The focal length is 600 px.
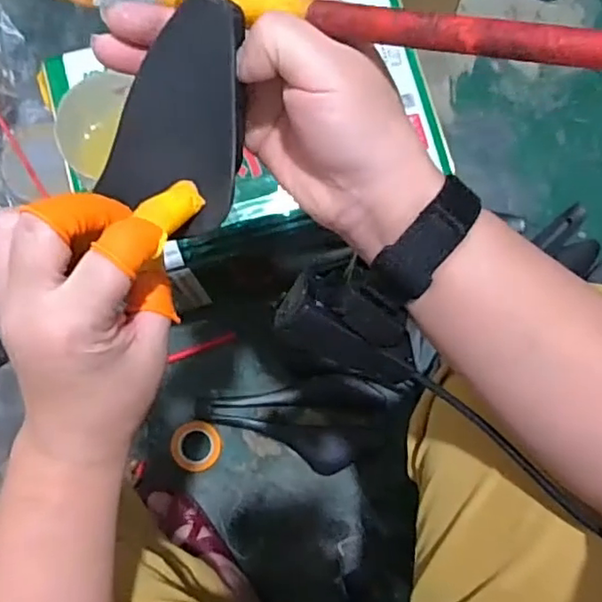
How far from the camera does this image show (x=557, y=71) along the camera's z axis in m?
0.842

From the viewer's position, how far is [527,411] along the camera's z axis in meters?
0.286

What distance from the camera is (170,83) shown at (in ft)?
0.861

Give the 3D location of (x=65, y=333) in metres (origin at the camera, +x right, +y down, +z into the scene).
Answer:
(-0.095, 0.013, 0.244)

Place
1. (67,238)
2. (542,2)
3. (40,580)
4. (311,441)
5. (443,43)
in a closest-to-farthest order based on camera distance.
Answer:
1. (443,43)
2. (67,238)
3. (40,580)
4. (311,441)
5. (542,2)

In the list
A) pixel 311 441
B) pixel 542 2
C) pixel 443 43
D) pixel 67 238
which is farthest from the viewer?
pixel 542 2

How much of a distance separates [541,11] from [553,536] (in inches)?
30.20

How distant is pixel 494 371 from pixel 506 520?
0.413 feet

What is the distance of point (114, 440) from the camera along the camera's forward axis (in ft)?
0.936

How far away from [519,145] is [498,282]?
0.619 meters

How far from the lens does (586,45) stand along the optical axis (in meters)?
0.200

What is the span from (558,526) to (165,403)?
0.527 metres

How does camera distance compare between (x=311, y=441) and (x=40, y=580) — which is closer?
(x=40, y=580)

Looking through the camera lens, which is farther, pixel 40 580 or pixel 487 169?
pixel 487 169

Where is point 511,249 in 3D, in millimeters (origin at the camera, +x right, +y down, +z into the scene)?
(97, -23, 275)

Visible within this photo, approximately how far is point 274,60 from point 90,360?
0.144 m

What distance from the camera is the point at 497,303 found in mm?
263

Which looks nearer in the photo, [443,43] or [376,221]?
[443,43]

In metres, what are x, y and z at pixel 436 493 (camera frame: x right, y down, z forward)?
(0.093, 0.132, 0.402)

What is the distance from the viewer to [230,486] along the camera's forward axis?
2.409 ft

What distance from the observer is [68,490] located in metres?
0.278

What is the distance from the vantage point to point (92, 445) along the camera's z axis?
0.919ft

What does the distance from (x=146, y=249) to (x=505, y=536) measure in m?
0.270
